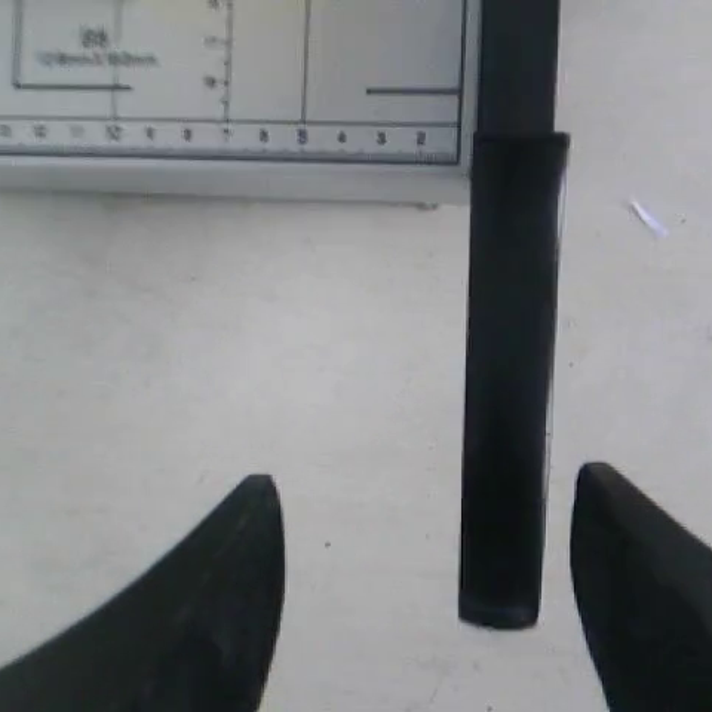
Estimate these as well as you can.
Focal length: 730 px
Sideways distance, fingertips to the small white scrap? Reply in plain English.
The lateral shift required before the jaws line up with the small white scrap is 71 mm to the right.

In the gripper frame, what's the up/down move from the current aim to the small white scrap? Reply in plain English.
In gripper coordinates, the vertical delta from the gripper's pointing axis to the small white scrap is 22 mm up.

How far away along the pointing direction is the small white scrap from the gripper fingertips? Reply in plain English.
Measured along the approach axis, the fingertips are short of the small white scrap by 109 mm.

